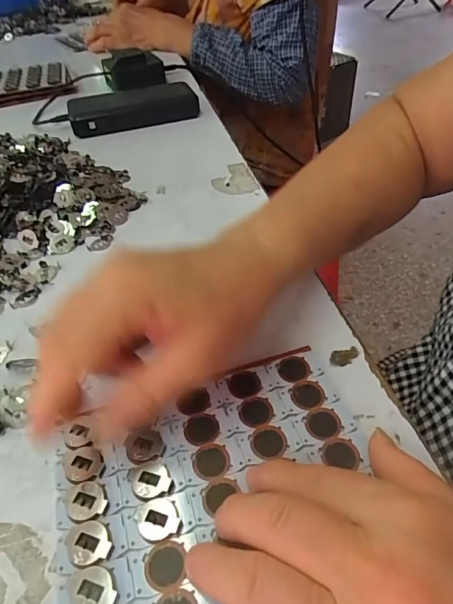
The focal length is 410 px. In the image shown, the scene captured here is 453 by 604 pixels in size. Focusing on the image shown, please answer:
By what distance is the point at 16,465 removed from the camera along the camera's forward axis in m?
0.208

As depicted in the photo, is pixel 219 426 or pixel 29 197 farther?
pixel 29 197

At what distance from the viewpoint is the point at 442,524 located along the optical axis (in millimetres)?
124

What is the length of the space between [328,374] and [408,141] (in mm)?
173

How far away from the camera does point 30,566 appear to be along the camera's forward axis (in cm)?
17.7

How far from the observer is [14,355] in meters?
0.258

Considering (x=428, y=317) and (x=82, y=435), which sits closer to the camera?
(x=82, y=435)

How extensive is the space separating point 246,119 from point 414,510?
2.607 feet

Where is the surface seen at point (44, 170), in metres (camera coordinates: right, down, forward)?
(-0.172, -0.125, 0.389)

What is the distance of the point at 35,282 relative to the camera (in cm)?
30.5

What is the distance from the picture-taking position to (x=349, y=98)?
6.596ft

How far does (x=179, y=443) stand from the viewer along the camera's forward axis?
210 millimetres

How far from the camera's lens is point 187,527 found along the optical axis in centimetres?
18.2

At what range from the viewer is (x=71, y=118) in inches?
18.50

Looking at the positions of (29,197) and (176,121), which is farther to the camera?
(176,121)

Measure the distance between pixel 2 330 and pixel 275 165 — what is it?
0.716 m

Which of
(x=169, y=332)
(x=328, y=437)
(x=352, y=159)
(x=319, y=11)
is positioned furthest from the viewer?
(x=319, y=11)

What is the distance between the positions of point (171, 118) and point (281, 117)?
36.7 centimetres

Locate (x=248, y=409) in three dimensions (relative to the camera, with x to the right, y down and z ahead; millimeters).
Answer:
(12, 58, 222)

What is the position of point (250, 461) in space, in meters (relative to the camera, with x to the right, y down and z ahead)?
(0.012, 0.079, 0.202)

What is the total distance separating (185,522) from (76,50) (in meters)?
0.825

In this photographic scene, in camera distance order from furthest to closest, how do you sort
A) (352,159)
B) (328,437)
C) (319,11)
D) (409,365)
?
(319,11) > (409,365) > (352,159) > (328,437)

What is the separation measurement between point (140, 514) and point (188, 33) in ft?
2.523
